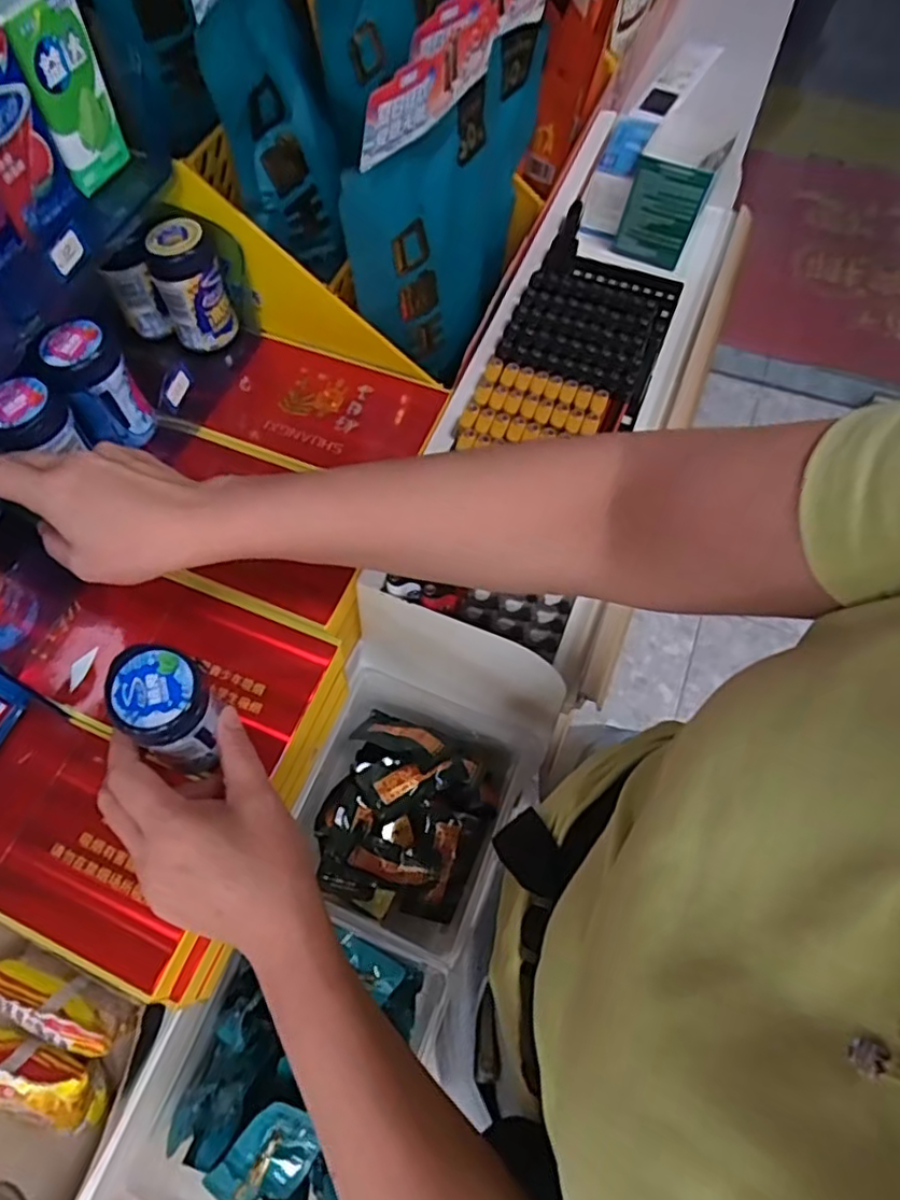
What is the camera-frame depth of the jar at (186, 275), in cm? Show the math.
Opposite edges: (168, 217), (213, 354)
True size parallel to the image plane ≈ 10.5 cm
Apparent size = √((213 − 168)² + (354 − 217)²) = 144 px
Focal length ≈ 680 px
Distance = focal length × true size ÷ apparent size = 680 × 10.5 ÷ 144 = 49.6 cm
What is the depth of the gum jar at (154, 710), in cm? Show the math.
Opposite edges: (168, 647), (168, 767)
True size parallel to the image plane ≈ 6.6 cm
Apparent size = 767 − 647 = 120 px
Distance = focal length × true size ÷ apparent size = 680 × 6.6 ÷ 120 = 37.4 cm
